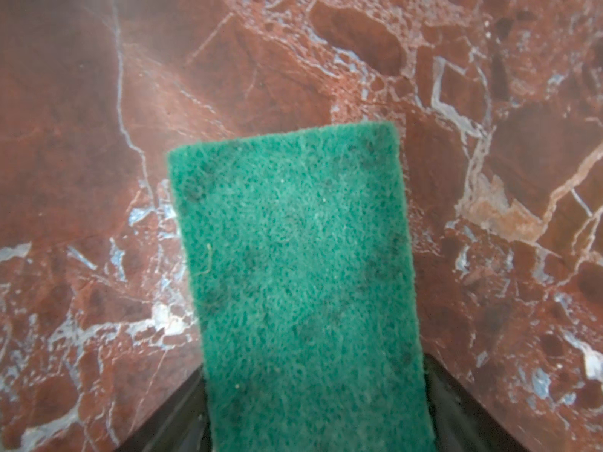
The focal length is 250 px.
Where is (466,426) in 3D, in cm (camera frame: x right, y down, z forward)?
(4.1, 4.7, 6.1)

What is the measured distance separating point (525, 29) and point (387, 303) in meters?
0.111

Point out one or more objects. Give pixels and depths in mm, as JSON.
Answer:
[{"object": "green-topped sponge", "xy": [296, 274], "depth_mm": 75}]

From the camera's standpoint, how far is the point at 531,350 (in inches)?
3.70

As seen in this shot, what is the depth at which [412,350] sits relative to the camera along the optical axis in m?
0.075

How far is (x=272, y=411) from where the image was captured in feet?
0.247

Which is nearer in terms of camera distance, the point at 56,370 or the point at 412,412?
the point at 412,412

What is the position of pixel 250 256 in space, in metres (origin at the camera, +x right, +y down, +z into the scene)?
(-0.014, 0.008, 0.075)

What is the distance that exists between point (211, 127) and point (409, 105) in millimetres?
74

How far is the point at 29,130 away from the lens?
101 millimetres

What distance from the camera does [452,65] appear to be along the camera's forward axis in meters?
0.092

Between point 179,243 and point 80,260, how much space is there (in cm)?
3.8

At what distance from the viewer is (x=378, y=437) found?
7.5 cm

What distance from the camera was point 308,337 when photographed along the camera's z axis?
0.075 meters

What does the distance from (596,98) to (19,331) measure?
0.235 meters

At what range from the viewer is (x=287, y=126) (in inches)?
3.75

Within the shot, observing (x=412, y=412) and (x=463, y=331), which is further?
(x=463, y=331)
